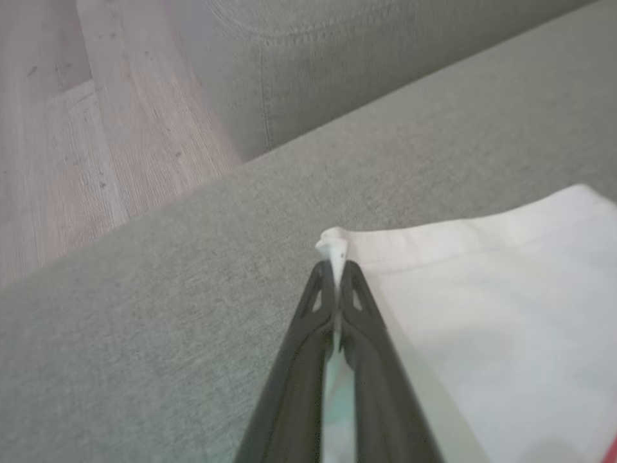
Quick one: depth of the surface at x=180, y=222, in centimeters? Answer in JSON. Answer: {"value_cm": 16.5}
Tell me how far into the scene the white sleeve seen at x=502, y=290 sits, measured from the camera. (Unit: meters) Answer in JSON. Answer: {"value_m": 0.108}
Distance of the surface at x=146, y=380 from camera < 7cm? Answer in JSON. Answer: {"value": false}
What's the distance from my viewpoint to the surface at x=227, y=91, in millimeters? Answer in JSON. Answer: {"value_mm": 325}
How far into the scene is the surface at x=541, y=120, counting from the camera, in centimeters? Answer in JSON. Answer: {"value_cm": 14.8}
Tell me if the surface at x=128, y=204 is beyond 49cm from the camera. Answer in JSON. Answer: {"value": true}
